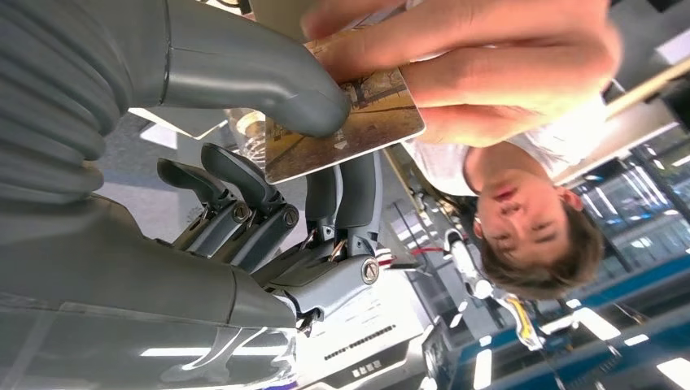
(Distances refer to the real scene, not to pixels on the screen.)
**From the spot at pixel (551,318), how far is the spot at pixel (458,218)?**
approximately 0.69 m

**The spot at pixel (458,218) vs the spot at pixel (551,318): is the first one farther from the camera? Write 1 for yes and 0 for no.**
1

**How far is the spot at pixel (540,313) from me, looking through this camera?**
approximately 1.81 m

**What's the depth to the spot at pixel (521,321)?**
approximately 1.75 m

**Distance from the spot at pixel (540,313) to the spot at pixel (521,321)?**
approximately 0.14 m

